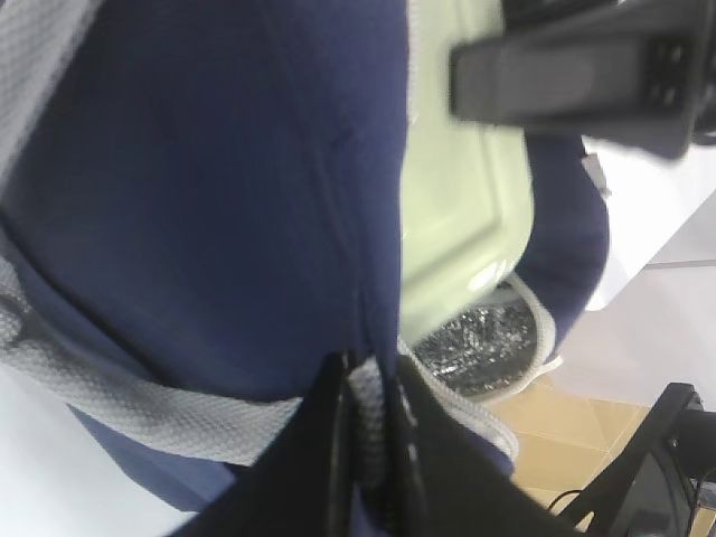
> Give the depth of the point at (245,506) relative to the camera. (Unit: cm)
6.6 cm
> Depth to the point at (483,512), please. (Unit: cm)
6.5 cm
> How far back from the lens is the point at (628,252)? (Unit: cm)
53.2 cm
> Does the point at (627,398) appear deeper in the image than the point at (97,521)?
yes
